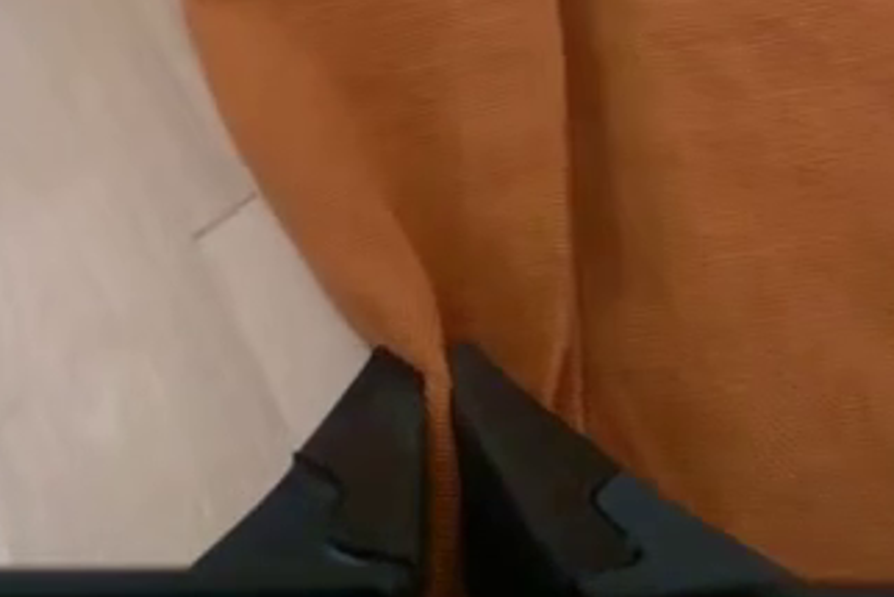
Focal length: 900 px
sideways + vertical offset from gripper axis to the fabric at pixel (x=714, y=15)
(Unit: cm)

right 3.5 centimeters / up 4.1 centimeters

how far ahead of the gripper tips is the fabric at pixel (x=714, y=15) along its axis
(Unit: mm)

about 18 millimeters

